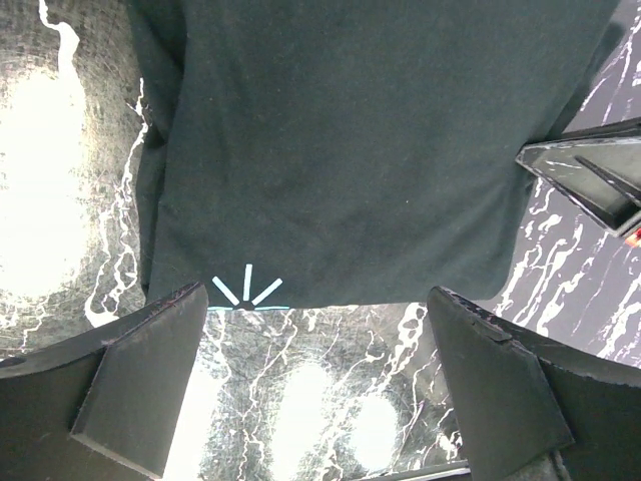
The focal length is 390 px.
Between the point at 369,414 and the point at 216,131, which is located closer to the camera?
the point at 216,131

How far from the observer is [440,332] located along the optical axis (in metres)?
0.139

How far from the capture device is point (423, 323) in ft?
1.060

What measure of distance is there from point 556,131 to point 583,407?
0.270 metres

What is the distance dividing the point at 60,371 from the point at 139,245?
6.21 inches

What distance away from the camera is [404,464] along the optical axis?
400mm

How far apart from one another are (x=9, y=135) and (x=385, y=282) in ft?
0.733

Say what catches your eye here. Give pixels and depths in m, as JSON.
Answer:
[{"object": "cloth", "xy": [351, 150], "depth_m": 0.223}]

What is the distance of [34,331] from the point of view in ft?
0.693

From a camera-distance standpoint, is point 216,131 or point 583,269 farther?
point 583,269

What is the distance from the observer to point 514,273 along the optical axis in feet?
1.116

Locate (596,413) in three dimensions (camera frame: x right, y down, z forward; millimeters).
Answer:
(42, 26, 60)

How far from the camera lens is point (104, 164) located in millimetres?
192

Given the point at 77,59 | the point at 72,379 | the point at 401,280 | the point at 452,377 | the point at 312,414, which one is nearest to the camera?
the point at 72,379

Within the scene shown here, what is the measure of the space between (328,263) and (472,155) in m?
0.117

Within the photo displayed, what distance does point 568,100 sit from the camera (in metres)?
0.270

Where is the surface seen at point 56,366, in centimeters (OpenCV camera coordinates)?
(-4.7, 2.2, 6.8)

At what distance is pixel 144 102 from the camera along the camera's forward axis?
188mm
